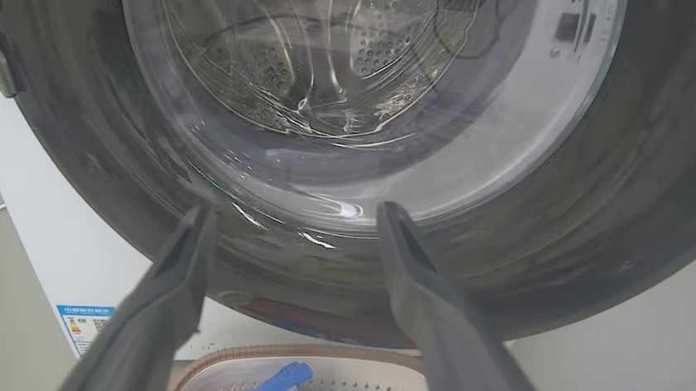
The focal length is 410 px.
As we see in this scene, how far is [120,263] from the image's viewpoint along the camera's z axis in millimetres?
421

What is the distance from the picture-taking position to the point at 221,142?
0.369 m

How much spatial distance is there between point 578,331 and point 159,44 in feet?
2.463

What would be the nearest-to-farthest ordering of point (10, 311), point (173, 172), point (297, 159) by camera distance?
point (173, 172) → point (297, 159) → point (10, 311)

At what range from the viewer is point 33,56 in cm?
26.2

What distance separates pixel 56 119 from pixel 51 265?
0.207m

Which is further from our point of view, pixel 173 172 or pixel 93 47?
pixel 173 172

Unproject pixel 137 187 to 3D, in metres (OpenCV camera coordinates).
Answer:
(-0.174, -0.007, 0.324)

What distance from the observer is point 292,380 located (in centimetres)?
38.5

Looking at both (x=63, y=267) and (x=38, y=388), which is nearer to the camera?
(x=63, y=267)

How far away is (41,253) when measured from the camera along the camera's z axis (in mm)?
405

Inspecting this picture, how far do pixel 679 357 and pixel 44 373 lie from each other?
0.974m

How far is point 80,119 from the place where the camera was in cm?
29.6

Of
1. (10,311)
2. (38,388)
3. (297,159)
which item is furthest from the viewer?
(10,311)

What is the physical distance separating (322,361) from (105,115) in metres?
0.327

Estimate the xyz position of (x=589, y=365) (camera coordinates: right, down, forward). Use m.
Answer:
(0.374, 0.266, 0.659)

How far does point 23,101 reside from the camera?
0.910 ft

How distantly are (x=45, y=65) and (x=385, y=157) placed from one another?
0.952 ft

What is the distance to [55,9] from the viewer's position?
257mm

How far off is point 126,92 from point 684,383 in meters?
0.858

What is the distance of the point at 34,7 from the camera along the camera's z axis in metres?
0.249

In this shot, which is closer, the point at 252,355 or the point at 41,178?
the point at 41,178

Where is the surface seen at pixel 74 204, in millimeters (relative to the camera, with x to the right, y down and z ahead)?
(-264, 9, 372)
